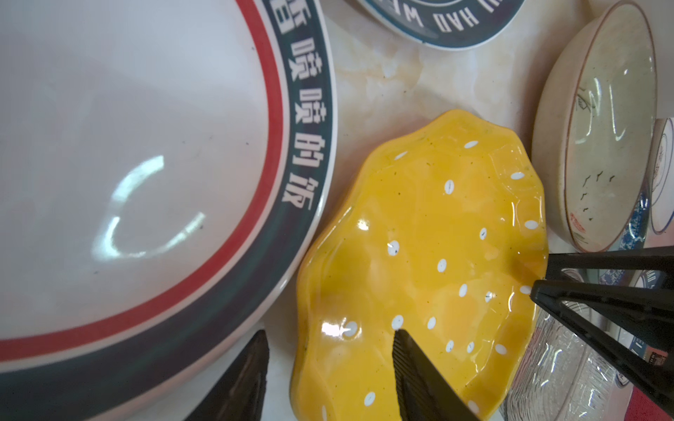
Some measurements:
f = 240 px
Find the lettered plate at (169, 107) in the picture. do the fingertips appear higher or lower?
lower
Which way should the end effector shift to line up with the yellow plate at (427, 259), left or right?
right
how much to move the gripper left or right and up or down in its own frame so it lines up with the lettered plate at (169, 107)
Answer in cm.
6 cm to the left, 8 cm up
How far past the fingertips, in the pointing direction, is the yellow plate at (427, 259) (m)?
0.05 m
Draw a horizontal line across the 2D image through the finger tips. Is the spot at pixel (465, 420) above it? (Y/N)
N
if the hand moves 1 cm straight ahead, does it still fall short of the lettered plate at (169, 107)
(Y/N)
Y
